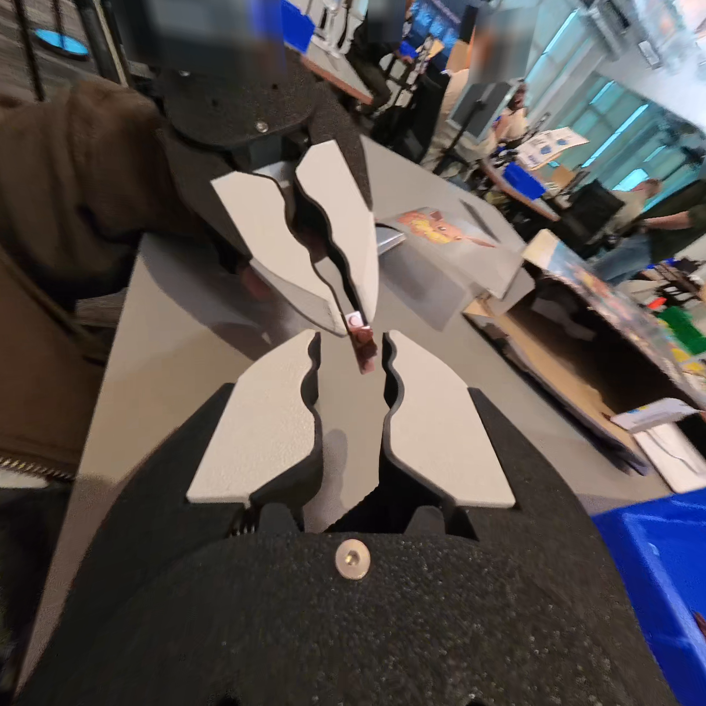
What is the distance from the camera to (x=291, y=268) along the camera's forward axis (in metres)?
0.14

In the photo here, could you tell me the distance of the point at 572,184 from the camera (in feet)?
12.62

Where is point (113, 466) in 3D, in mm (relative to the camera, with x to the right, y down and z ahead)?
(-105, 49, 129)

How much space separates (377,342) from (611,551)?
21.6 cm

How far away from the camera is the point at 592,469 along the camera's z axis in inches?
11.94

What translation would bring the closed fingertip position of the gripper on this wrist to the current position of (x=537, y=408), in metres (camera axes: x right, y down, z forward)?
(0.202, 0.069, 0.179)

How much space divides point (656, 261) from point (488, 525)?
11.188 feet

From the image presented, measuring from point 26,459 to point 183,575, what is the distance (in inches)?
5.77

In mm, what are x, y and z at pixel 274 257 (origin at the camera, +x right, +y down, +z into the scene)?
(-36, -44, 137)

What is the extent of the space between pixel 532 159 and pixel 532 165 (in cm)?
7.2

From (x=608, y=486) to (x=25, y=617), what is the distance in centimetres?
43.1

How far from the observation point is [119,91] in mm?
189

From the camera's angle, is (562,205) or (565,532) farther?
(562,205)

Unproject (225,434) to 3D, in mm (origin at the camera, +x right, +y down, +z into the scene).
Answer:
(-33, 21, 76)

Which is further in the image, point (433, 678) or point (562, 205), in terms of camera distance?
point (562, 205)

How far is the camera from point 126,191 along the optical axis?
193 mm

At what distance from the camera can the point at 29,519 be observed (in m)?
0.14

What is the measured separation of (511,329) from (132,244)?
42.5 centimetres

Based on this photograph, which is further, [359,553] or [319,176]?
[319,176]

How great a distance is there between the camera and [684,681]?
0.16m

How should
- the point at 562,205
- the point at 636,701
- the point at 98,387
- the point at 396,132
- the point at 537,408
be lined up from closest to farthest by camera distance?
the point at 636,701
the point at 98,387
the point at 537,408
the point at 396,132
the point at 562,205

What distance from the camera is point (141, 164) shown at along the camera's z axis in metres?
0.19

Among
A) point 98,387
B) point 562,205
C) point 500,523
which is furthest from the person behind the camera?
point 562,205

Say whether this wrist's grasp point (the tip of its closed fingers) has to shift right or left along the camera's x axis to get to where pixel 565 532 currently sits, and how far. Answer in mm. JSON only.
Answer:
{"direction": "right", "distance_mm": 42}

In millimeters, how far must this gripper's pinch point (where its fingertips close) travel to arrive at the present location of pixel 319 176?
80

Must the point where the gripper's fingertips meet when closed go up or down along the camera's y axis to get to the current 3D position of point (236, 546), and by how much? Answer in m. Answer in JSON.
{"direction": "down", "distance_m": 0.042}

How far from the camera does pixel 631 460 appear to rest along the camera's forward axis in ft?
1.04
